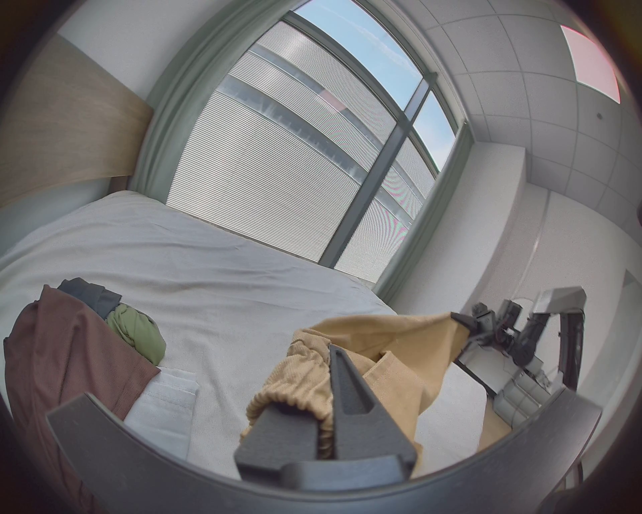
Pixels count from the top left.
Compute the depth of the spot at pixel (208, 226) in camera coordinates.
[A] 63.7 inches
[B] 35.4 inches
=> [B] 35.4 inches
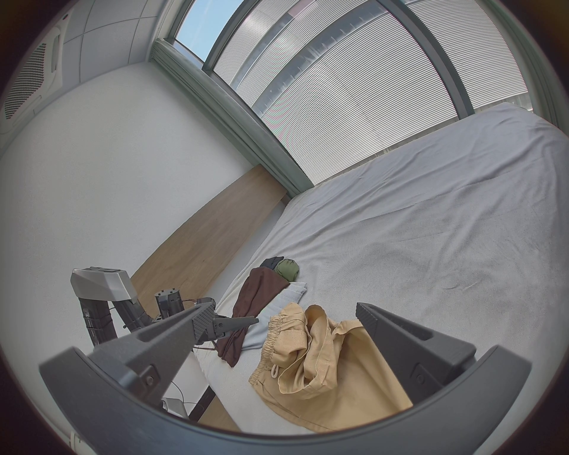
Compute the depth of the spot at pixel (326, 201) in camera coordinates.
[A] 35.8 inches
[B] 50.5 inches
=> [A] 35.8 inches
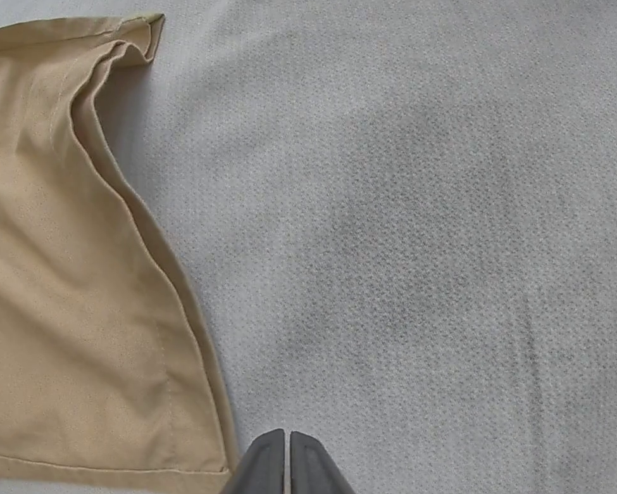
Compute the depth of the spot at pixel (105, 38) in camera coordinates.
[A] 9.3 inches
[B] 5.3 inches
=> [B] 5.3 inches
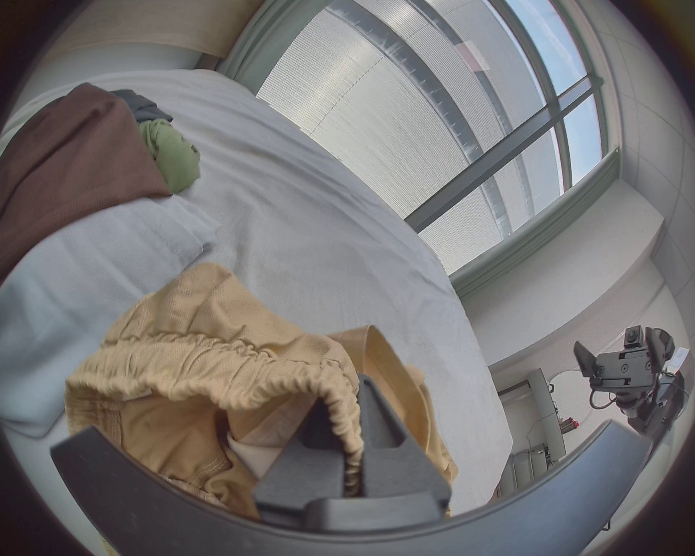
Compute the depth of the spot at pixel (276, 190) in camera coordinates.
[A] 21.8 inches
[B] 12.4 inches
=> [B] 12.4 inches
